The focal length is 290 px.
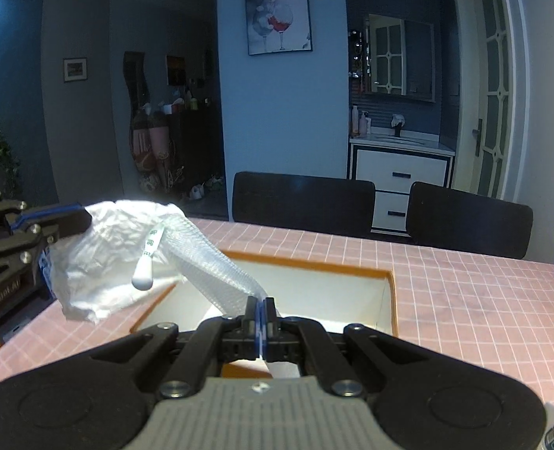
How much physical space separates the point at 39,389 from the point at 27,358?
19.75 inches

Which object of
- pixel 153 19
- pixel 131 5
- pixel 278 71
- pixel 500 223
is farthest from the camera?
pixel 153 19

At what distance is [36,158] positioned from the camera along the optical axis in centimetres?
160.0

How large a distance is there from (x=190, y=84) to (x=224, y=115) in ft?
5.971

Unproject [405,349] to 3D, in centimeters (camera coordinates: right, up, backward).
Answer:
(3.8, -3.6, -7.4)

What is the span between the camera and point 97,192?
225.3 centimetres

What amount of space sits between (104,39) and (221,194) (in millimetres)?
2110

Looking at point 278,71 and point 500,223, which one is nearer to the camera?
point 500,223

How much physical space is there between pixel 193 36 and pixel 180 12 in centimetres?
42.5

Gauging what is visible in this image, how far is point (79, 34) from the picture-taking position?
1.643m

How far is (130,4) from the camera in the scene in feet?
6.663

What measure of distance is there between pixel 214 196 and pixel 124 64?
174.9 cm

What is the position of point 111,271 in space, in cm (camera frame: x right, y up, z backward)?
(-12.9, -3.5, -20.1)

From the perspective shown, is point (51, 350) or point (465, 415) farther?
point (51, 350)

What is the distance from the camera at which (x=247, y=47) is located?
5.760ft

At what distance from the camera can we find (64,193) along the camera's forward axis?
6.225ft

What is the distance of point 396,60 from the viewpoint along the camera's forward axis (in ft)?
6.523

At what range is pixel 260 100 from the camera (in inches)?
74.68

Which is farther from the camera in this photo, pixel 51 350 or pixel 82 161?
pixel 82 161

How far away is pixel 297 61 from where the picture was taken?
5.636 ft

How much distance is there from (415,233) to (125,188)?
2638 mm

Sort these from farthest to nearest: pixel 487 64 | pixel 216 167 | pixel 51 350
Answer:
pixel 216 167 → pixel 487 64 → pixel 51 350

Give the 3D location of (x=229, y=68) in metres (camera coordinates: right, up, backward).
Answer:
(-0.322, 1.112, -1.853)
